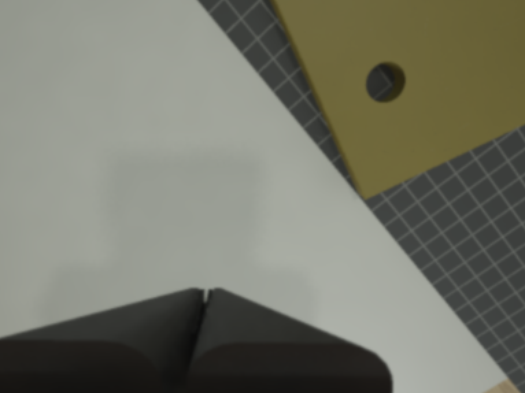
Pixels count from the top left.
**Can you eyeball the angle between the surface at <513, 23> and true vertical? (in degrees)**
90°

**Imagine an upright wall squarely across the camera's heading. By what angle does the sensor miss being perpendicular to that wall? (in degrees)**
16°

